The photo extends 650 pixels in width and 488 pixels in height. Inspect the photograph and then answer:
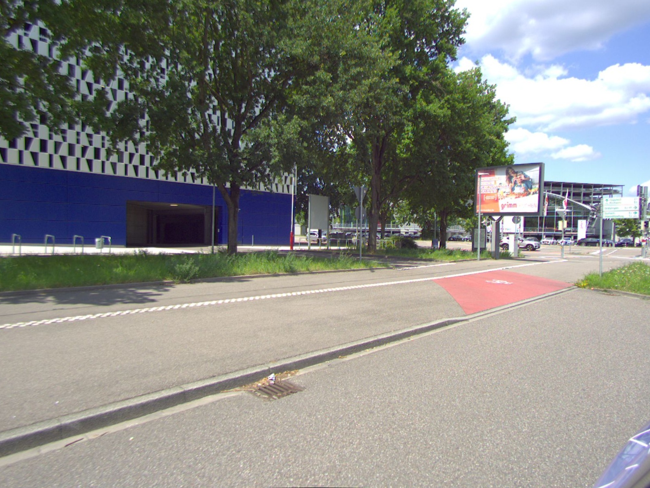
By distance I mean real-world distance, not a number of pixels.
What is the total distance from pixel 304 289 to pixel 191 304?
3.09 m

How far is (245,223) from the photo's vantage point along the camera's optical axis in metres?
34.2

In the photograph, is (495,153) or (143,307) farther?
(495,153)

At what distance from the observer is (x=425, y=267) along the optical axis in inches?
657

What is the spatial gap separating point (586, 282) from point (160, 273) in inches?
530

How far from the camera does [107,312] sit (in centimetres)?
665

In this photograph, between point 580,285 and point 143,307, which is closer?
point 143,307

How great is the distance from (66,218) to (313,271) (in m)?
18.6

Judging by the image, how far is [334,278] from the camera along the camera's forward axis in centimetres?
1205

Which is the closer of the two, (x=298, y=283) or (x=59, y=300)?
(x=59, y=300)

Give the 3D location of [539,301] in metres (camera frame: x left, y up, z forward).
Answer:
(-5.35, -1.38, 10.18)

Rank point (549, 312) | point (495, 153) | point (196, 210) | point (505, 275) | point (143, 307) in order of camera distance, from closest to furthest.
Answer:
point (143, 307)
point (549, 312)
point (505, 275)
point (495, 153)
point (196, 210)

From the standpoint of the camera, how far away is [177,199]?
96.3 ft

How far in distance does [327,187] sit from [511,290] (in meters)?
38.3

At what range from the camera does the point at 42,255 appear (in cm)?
1732

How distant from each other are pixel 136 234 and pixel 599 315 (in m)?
35.2

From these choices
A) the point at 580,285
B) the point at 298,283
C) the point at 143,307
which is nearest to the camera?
the point at 143,307

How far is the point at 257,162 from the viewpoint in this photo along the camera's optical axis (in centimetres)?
1676

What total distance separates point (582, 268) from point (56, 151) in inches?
1136

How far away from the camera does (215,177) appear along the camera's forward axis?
16.0 metres

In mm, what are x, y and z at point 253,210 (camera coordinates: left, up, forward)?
(6182, 2784, 34796)

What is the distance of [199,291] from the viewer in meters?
9.05

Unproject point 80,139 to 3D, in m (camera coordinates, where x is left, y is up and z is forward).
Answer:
(14.90, 6.15, 24.27)
